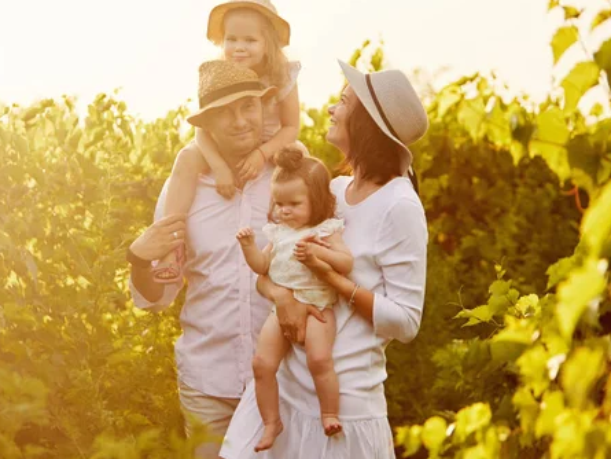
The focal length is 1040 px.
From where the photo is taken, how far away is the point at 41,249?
15.0ft

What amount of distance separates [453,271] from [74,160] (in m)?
3.38

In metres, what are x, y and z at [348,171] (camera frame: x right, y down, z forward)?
(0.14, -0.20, 3.49)

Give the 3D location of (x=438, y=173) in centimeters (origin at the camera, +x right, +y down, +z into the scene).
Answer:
(102, -43, 799)

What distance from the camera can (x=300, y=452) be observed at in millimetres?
3143

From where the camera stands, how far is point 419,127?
128 inches

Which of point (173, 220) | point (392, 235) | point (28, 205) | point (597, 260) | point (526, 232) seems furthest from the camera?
point (526, 232)

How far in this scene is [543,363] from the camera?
1.68m

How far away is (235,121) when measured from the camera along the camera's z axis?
12.3ft

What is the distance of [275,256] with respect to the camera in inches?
128

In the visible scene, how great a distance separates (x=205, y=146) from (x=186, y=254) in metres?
0.41

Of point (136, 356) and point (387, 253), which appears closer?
point (387, 253)

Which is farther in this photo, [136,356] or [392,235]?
[136,356]

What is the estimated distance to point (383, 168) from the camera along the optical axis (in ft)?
10.6

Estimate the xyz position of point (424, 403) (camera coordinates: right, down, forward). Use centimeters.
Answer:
(76, 110, 663)

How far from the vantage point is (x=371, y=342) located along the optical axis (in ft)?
10.2

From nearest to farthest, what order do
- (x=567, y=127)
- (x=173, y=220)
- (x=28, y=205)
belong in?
(x=567, y=127) → (x=173, y=220) → (x=28, y=205)

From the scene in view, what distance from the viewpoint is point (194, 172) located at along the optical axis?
385 centimetres

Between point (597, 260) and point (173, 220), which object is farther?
point (173, 220)

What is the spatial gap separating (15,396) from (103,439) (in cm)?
43

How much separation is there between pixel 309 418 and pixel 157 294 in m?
1.00

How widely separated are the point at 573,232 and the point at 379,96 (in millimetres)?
5414

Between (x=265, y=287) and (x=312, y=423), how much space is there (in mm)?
443
